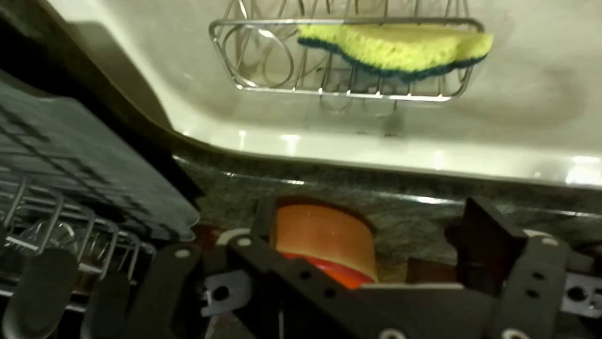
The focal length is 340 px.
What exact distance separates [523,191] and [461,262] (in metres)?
0.072

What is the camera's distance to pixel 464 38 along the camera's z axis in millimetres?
192

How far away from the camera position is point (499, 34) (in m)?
0.284

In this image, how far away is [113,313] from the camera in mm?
280

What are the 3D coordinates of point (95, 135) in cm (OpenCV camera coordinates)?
(-13.2, -2.2, 22.0)

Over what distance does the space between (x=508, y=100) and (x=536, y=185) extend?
65 mm

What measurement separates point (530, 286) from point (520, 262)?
0.035ft

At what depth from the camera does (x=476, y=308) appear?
8.8 centimetres

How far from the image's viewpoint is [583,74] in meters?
0.255

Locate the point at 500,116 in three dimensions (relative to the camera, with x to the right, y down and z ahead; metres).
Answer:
(0.144, -0.040, 0.253)

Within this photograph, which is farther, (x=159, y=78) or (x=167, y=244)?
(x=167, y=244)

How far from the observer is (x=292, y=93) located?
296 millimetres

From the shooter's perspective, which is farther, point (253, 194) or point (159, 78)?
point (253, 194)

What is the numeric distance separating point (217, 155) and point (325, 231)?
112 mm

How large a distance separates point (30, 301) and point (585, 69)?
1.371 ft

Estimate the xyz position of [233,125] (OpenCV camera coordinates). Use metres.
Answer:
(-0.060, -0.039, 0.296)

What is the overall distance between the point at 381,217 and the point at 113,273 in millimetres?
230

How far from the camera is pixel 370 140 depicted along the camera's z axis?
26.9 cm

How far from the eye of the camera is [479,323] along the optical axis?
8.2 centimetres

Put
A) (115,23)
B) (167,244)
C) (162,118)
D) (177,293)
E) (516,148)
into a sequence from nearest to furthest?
(177,293), (115,23), (516,148), (162,118), (167,244)

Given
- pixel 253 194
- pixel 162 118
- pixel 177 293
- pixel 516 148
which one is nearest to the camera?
pixel 177 293

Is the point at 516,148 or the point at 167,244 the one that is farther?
the point at 167,244

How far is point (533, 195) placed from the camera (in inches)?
9.40
